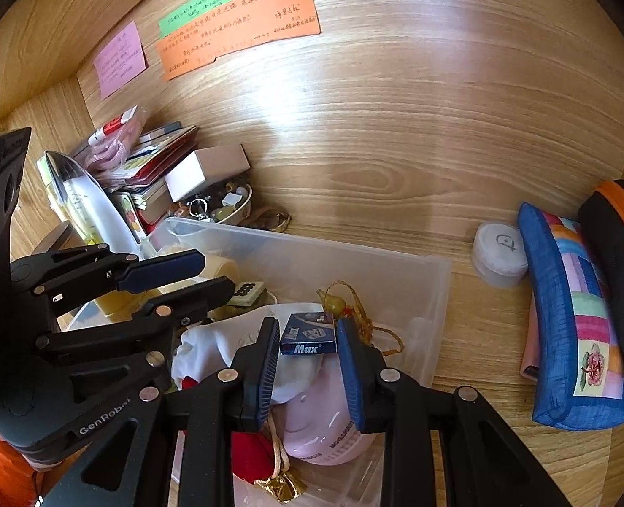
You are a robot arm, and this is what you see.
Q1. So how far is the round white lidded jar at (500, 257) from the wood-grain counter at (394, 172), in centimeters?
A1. 12.9cm

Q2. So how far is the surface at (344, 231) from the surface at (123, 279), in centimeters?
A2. 22.8cm

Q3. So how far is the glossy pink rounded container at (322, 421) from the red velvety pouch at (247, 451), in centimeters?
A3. 4.0cm

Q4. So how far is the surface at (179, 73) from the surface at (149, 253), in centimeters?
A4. 22.1cm

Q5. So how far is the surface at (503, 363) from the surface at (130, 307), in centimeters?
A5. 27.9cm

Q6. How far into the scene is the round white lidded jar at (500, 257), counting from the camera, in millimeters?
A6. 192mm

